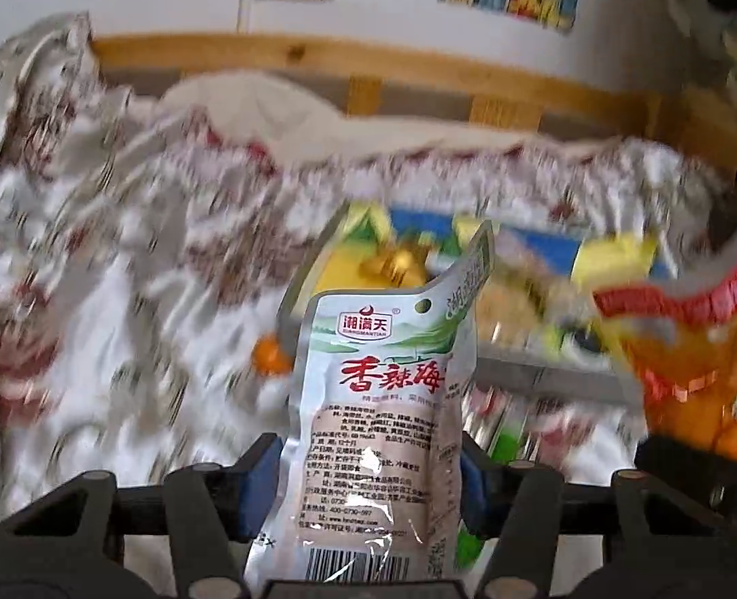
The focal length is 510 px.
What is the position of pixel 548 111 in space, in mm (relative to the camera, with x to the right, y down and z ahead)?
(287, -303, 735)

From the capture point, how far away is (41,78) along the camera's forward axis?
0.46m

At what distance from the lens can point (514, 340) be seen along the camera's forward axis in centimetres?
36.3

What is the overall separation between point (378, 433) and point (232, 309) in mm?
297

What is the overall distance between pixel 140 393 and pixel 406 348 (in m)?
0.21

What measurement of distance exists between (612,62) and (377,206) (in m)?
0.55

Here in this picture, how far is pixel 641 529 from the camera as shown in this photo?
0.222ft

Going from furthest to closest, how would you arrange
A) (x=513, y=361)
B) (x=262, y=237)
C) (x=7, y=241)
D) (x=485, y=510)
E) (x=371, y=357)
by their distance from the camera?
1. (x=262, y=237)
2. (x=7, y=241)
3. (x=513, y=361)
4. (x=371, y=357)
5. (x=485, y=510)

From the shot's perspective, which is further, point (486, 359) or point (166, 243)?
point (166, 243)

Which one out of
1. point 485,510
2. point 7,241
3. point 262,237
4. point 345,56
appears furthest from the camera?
point 345,56

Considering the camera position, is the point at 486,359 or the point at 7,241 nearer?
the point at 486,359

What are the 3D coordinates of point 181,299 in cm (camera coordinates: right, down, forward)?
(-15.6, -0.1, 40.3)

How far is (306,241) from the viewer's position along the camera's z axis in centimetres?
52.5

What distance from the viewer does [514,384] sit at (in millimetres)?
340

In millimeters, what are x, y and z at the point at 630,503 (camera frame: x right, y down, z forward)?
(48, 37, 78)

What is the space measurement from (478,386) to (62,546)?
1.035 ft

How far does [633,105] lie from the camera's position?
733 millimetres

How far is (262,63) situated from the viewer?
26.47 inches

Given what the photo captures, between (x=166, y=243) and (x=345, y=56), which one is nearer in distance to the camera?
(x=166, y=243)

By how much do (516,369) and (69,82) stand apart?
23.58 inches

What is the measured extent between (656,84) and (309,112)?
632 mm

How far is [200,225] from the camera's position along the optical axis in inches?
21.30

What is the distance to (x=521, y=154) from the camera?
25.78 inches
